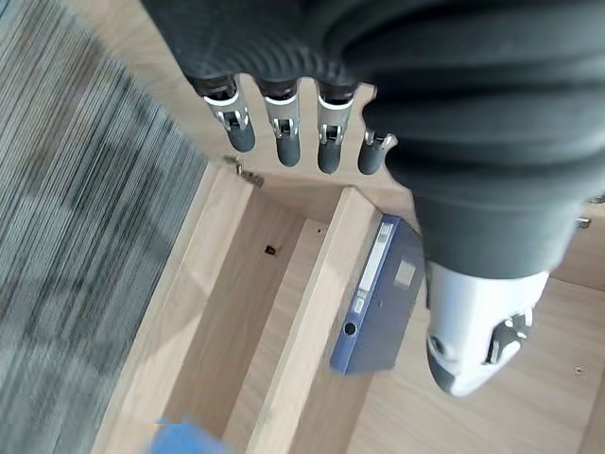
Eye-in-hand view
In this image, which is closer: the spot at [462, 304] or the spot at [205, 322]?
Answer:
The spot at [462, 304]
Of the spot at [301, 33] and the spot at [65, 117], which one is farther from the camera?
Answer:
The spot at [65, 117]
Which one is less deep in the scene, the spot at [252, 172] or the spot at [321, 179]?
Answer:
The spot at [321, 179]
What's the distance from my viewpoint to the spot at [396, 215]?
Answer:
About 555 mm
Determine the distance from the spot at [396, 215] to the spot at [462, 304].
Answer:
About 502 mm
